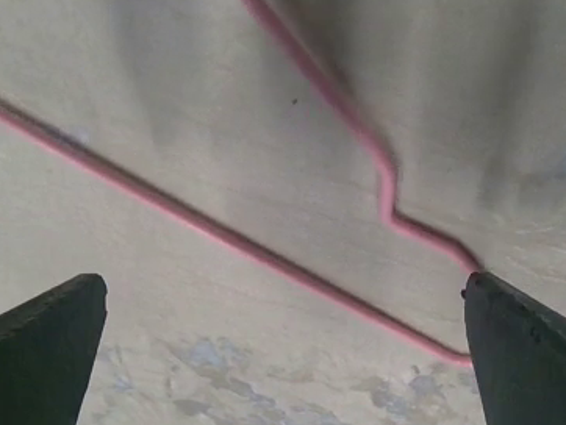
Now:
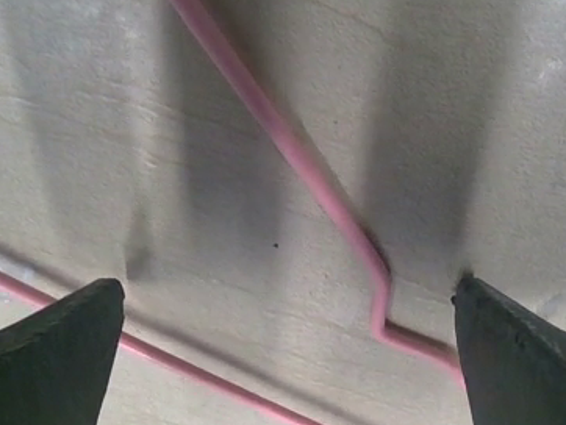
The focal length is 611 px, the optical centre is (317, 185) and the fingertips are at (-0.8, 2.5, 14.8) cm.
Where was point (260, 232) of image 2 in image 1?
[281, 87]
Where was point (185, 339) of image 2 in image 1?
[223, 203]
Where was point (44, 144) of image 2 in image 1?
[84, 10]
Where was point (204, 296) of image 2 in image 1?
[235, 157]
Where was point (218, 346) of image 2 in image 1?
[252, 210]
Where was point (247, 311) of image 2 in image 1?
[275, 173]
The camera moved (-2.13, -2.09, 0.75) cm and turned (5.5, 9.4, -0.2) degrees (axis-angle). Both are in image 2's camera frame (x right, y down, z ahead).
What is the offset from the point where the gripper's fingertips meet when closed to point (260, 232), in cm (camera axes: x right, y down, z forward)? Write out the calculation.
Match in image 1: (281, 87)
Lens distortion: small
With the camera's turn undone = (281, 87) rotated by (-5.5, -9.4, 0.2) degrees = (180, 145)
Shift in y = 145 - 232 = -87 px
Pixels from centre = 145 - 185 = -40 px
Depth = (focal length · move down - pixels from centre · move ahead) / shift = (611 · (-2.09) - (-40) · 0.75) / (-87) = (-1276.99 - (-30)) / (-87) = -1246.99 / (-87) = 14.3 cm
Right of the camera = (x - centre x) · depth / focal length = (260 - 317) · 14.3 / 611 = -1.3 cm
Down from the camera = (y - centre y) · depth / focal length = (232 - 185) · 14.3 / 611 = 1.1 cm
Offset = (right, down, depth) - fingertips = (-1.3, 1.1, 14.3) - (-0.8, 2.5, 14.8) = (-0.5, -1.4, -0.5) cm
Between the fingers? maybe
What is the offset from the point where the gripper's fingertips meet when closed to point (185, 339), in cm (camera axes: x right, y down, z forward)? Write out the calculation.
Match in image 1: (223, 203)
Lens distortion: small
With the camera's turn undone = (223, 203) rotated by (-5.5, -9.4, 0.2) degrees = (115, 264)
Shift in y = 264 - 339 = -75 px
Pixels from centre = 264 - 185 = 79 px
Depth = (focal length · move down - pixels from centre · move ahead) / shift = (611 · (-2.09) - 79 · 0.75) / (-75) = (-1276.99 - 59.25) / (-75) = -1336.24 / (-75) = 17.8 cm
Right of the camera = (x - centre x) · depth / focal length = (185 - 317) · 17.8 / 611 = -3.8 cm
Down from the camera = (y - centre y) · depth / focal length = (339 - 185) · 17.8 / 611 = 4.5 cm
Offset = (right, down, depth) - fingertips = (-3.8, 4.5, 17.8) - (-0.8, 2.5, 14.8) = (-3.0, 2.0, 3.0) cm
Between the fingers? no
